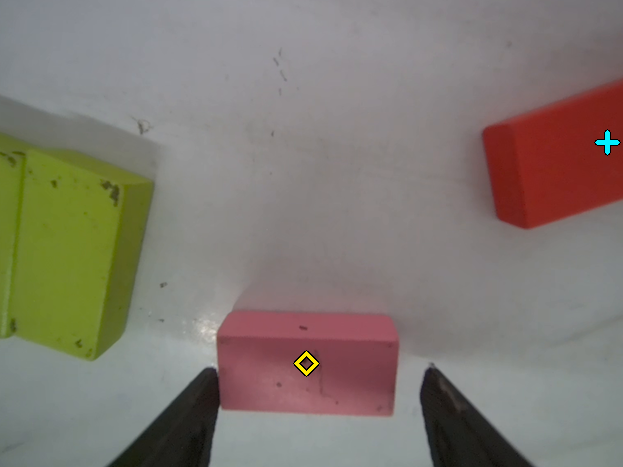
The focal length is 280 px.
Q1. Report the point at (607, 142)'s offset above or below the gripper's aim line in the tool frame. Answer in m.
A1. 0.073 m up

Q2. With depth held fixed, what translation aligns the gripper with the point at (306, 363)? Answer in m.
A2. 0.003 m left, then 0.011 m up

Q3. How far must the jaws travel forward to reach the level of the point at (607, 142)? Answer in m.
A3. 0.014 m

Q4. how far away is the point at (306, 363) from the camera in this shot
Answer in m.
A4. 0.088 m

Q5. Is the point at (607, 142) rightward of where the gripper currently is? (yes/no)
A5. yes

